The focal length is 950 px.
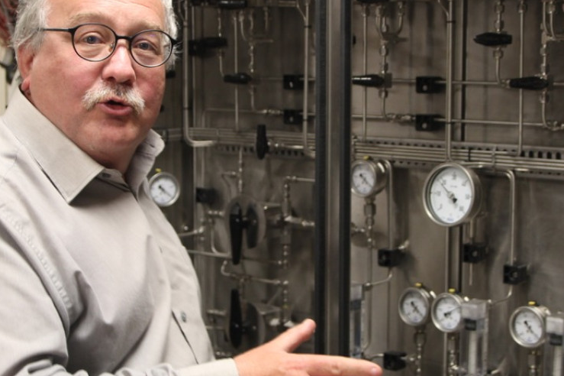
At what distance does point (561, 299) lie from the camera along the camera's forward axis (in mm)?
2447

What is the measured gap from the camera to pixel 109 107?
151cm

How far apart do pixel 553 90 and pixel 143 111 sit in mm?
1272

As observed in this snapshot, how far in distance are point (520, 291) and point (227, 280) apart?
3.25 feet

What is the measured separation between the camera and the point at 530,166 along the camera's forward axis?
7.93 feet

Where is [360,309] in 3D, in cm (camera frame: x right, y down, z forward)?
(21, 32, 253)

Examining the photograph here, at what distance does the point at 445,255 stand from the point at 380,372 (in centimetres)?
121

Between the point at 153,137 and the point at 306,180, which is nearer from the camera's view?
the point at 153,137

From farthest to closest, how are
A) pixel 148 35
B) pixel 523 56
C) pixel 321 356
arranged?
pixel 523 56 → pixel 148 35 → pixel 321 356

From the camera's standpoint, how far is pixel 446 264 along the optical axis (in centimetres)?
259

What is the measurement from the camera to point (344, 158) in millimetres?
1984

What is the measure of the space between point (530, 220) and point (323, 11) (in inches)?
35.2

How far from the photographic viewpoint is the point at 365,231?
273 cm

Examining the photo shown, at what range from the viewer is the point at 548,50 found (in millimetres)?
2376

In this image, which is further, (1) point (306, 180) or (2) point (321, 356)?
(1) point (306, 180)

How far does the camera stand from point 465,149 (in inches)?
99.8

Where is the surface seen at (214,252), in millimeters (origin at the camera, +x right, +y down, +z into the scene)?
(-216, 204, 3019)

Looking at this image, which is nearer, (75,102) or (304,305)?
(75,102)

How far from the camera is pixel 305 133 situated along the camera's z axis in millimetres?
2758

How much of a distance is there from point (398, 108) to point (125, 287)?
1394 mm

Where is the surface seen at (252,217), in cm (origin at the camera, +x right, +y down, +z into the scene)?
(-9, 9, 290)

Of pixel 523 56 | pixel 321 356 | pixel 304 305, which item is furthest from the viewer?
pixel 304 305

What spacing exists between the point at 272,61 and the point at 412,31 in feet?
1.63
